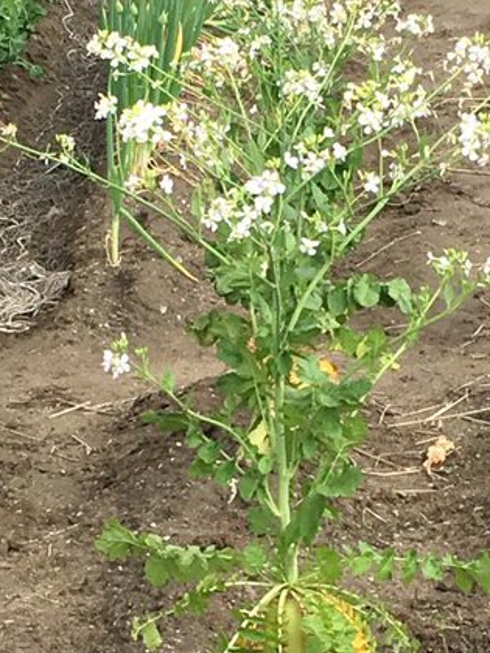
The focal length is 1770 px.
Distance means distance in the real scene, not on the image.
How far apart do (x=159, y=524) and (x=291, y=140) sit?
1.27 meters

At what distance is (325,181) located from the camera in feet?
12.1

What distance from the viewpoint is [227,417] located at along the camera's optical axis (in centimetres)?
341

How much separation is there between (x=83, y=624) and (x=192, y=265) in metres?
2.59

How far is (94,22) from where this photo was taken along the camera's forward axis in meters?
9.50

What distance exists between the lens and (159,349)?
603 centimetres

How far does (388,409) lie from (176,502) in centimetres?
103

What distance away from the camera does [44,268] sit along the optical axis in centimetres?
665

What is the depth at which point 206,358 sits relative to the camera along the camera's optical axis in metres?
5.97

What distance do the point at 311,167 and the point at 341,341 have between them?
337 mm

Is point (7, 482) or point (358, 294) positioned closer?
point (358, 294)

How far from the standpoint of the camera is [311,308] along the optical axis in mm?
3360

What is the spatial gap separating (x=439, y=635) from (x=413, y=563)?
3.36 ft

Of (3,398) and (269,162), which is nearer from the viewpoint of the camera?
(269,162)

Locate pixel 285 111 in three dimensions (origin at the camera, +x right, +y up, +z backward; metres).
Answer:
(0.09, 0.48, -4.02)

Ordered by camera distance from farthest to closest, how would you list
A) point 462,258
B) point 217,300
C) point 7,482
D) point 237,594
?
point 217,300, point 7,482, point 237,594, point 462,258

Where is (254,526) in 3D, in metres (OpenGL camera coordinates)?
(0.02, -0.38, -3.36)

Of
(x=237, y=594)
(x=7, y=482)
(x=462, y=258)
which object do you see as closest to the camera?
(x=462, y=258)

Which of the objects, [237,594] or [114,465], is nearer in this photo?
[237,594]

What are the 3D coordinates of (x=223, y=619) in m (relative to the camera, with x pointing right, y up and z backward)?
(-0.05, -0.68, -4.07)

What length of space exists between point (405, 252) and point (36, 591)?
251 centimetres

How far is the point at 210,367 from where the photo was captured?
585 cm

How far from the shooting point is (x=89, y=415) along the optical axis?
18.0ft
